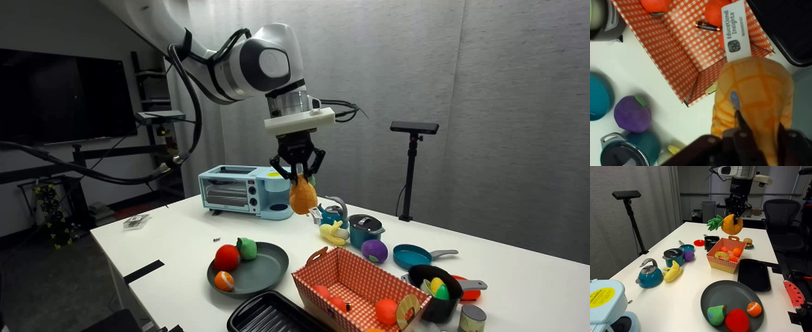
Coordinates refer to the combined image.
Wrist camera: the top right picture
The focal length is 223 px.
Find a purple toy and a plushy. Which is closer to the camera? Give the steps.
Purple toy: at (633, 114), depth: about 46.5 cm
Plushy: at (754, 80), depth: about 16.4 cm
Depths: 16.4 < 46.5
Answer: plushy
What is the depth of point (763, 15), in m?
0.420
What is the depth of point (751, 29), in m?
0.373
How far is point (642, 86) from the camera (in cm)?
50.5
